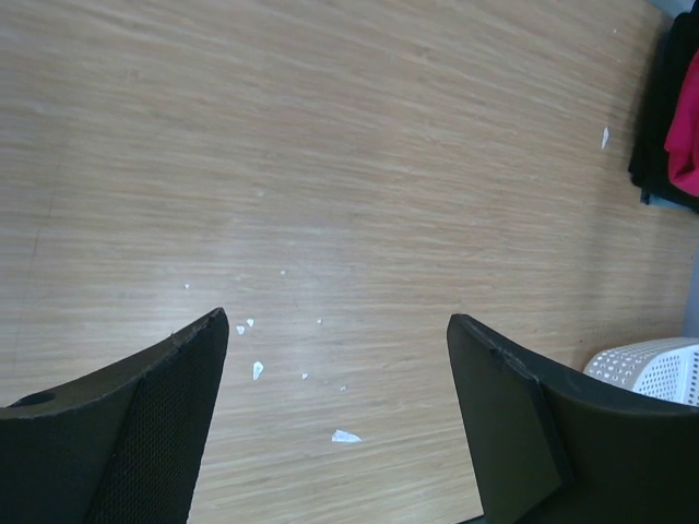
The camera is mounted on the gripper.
Prompt: Looking from the camera, how much further away is point x=667, y=383 than point x=502, y=238 (meters)?
Response: 0.188

Prompt: Looking from the camera, how much further away is point x=636, y=83 than point x=137, y=83 (meters)?
Response: 0.278

Prompt: Quick check: how far is point x=636, y=83 from point x=502, y=238 (meters)?
Response: 0.320

